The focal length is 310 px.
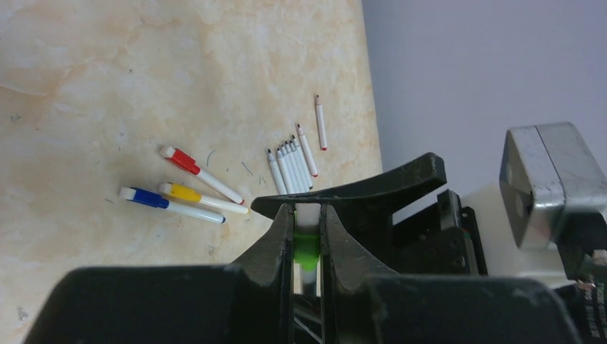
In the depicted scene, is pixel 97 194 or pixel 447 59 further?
pixel 447 59

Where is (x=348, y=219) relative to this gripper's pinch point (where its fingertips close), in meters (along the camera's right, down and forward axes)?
(0.026, 0.012, 0.052)

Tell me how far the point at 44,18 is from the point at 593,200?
1.072 ft

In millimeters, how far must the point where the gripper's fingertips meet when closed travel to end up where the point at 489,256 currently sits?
97

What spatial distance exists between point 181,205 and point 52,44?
6.23 inches

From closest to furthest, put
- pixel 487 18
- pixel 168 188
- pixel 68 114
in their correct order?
pixel 68 114
pixel 168 188
pixel 487 18

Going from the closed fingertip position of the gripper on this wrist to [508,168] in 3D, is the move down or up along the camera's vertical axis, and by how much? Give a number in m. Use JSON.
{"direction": "up", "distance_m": 0.021}

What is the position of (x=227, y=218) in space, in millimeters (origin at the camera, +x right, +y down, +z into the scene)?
(-92, 52, 352)

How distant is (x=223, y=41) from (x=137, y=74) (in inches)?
4.23

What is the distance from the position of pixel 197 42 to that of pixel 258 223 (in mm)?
217

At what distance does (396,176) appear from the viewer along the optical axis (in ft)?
0.61

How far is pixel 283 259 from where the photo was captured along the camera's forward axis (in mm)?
83

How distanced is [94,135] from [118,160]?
0.03m

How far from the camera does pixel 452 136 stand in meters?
0.64

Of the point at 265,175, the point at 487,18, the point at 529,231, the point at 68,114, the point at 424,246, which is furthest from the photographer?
the point at 487,18

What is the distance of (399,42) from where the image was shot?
637 mm

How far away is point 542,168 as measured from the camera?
119 mm

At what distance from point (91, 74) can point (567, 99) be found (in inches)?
26.30

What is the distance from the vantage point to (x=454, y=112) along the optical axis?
625mm

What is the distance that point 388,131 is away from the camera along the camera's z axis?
2.235 ft

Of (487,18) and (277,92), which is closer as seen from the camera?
(277,92)

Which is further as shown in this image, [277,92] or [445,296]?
[277,92]

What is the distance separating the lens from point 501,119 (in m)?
0.58

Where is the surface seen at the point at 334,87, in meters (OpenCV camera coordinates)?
(0.044, -0.143, 0.519)

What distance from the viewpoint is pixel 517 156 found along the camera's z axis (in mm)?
128

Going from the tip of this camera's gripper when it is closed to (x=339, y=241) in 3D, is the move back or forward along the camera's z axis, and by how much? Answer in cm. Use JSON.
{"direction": "back", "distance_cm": 5.2}

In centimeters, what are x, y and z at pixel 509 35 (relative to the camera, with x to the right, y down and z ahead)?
(34.7, -23.6, 52.9)
